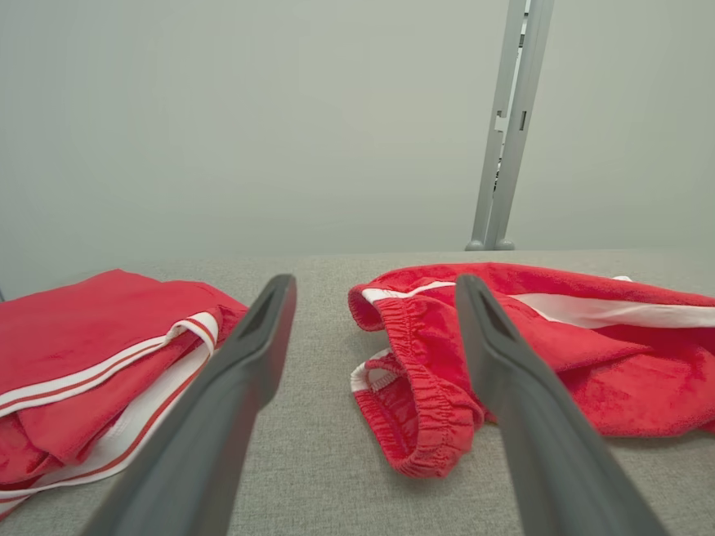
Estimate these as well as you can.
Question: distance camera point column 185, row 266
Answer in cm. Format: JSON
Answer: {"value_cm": 46.4}

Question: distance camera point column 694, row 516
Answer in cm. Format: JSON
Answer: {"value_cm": 20.9}

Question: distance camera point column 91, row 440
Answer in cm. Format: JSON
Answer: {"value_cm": 21.2}

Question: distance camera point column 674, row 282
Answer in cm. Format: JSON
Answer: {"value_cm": 43.6}

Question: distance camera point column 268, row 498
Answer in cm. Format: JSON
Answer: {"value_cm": 21.8}

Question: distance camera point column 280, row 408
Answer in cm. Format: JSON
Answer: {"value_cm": 26.8}

